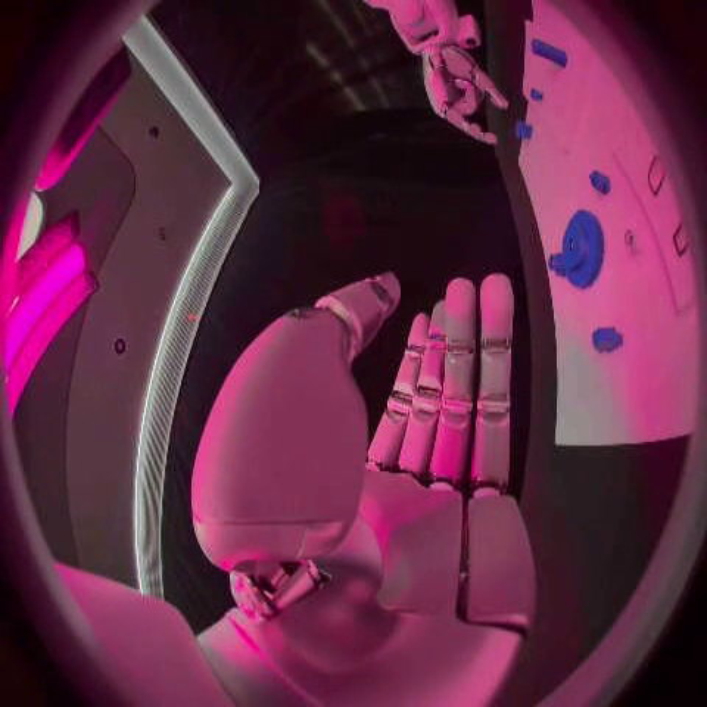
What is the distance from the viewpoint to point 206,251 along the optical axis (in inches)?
47.87

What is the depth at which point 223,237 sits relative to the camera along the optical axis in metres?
1.317

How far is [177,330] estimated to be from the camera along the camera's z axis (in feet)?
3.358

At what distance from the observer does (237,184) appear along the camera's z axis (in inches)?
57.18
